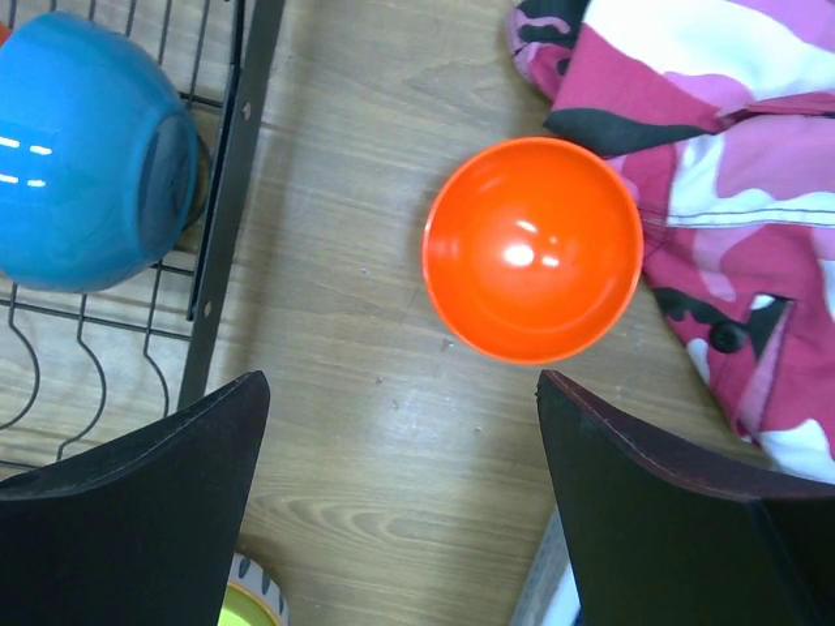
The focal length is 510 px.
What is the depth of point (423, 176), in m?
0.299
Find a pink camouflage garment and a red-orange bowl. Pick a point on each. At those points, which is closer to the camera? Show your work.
Pink camouflage garment: at (702, 98), depth ≈ 25.3 cm
Red-orange bowl: at (535, 241), depth ≈ 28.0 cm
Comparison: 25.3 < 28.0
Closer to the camera: pink camouflage garment
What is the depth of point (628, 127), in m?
0.251
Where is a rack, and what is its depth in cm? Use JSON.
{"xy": [146, 333], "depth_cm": 29.8}
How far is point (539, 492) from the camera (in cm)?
33.8
